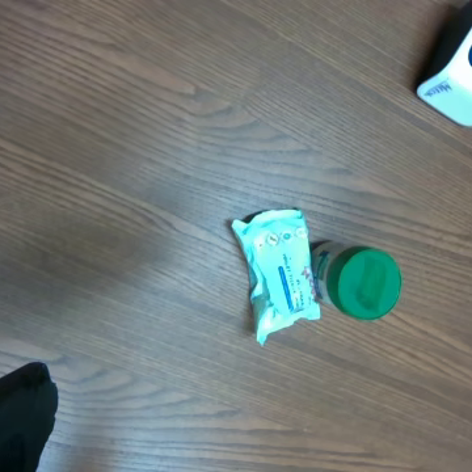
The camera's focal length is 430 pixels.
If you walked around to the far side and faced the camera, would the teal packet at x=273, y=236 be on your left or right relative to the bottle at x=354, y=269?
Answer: Right.
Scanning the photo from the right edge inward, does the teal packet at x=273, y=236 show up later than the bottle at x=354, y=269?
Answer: Yes.
